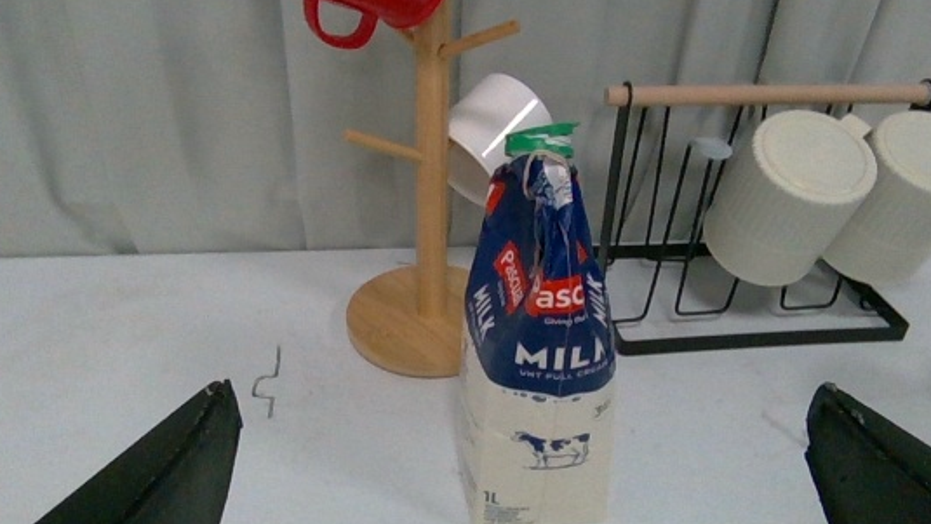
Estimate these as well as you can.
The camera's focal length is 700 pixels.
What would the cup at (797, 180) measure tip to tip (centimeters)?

12.1

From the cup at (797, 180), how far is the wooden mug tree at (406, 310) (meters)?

0.278

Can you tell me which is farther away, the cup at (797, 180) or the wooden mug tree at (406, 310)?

wooden mug tree

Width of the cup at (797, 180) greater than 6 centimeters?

Yes.

